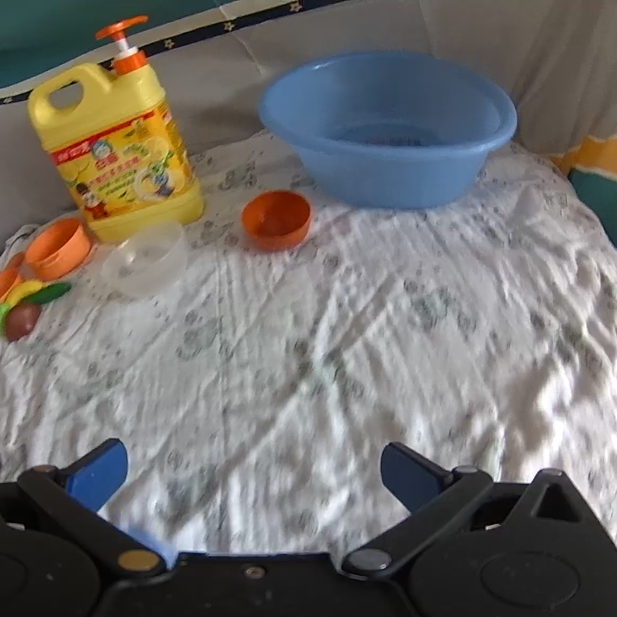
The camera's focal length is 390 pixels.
Poking the white cloth at (486, 331) so it moves away from the image's vertical centre line: left or right side?
=> Left.
With pixel columns counted from the left edge, is the centre column minus the white cloth at (486, 331)'s column positive or negative?
=> Negative.
